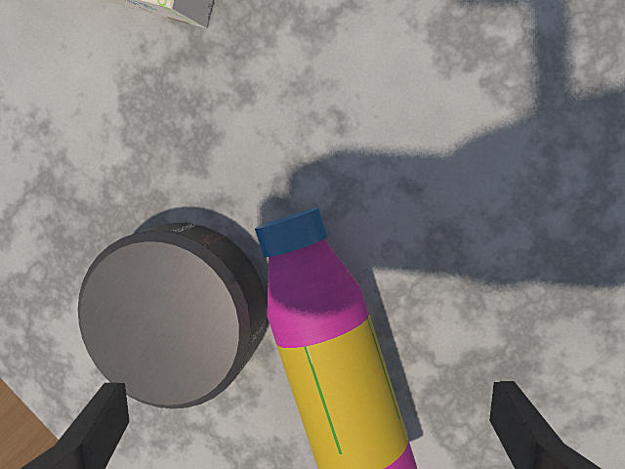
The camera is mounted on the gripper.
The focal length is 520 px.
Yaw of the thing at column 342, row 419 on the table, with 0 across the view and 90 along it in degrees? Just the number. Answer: 72
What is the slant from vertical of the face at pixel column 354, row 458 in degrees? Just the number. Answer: 86
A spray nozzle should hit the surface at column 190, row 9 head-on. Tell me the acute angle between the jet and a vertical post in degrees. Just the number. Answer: 90
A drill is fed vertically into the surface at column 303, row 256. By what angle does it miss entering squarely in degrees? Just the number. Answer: 29
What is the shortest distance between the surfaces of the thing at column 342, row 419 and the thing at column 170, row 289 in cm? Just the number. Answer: 0.6
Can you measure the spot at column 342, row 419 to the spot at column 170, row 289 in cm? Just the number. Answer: 9.3
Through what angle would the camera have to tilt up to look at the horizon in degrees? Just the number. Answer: 76
